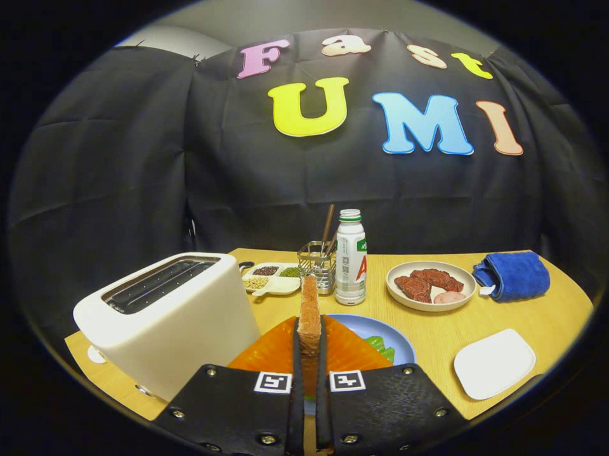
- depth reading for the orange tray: Not found
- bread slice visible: Yes
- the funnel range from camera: Not found
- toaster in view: Yes
